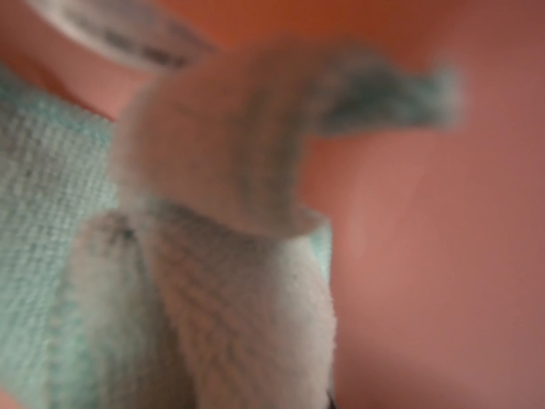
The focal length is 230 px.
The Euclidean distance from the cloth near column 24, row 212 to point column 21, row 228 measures 0.5 centimeters.
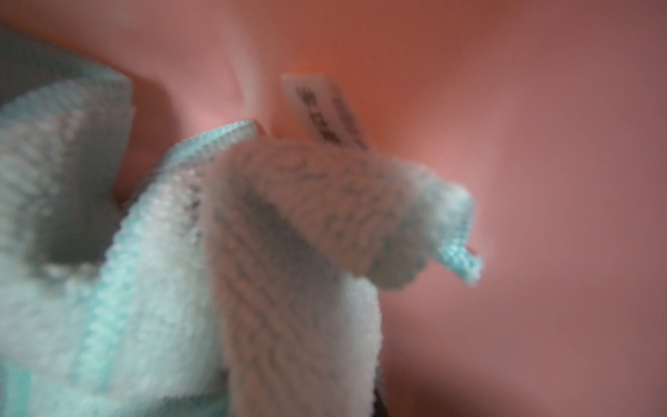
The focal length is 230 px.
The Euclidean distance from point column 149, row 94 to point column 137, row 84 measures 0.3 centimeters.
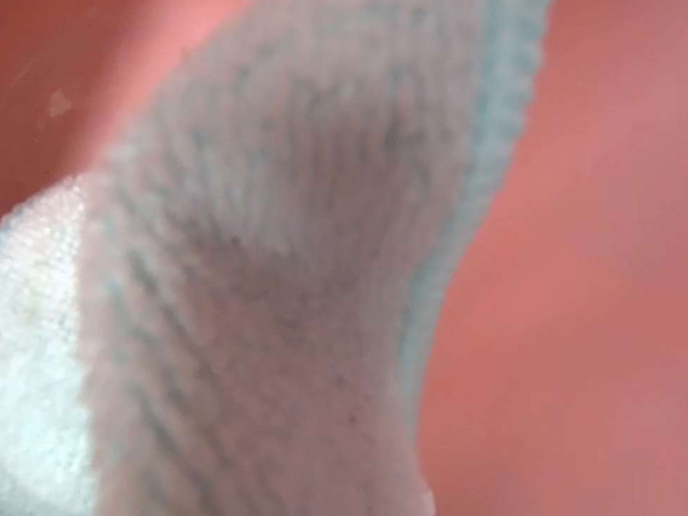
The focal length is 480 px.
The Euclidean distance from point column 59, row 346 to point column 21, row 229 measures 2.0 centimeters.
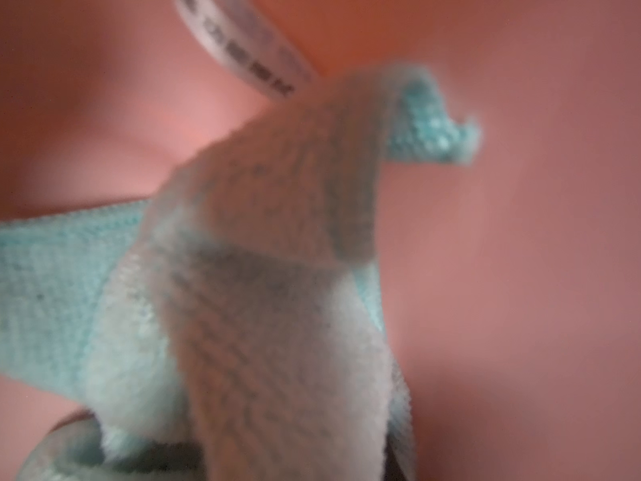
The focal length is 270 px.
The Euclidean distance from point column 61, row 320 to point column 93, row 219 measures 2.6 centimeters.
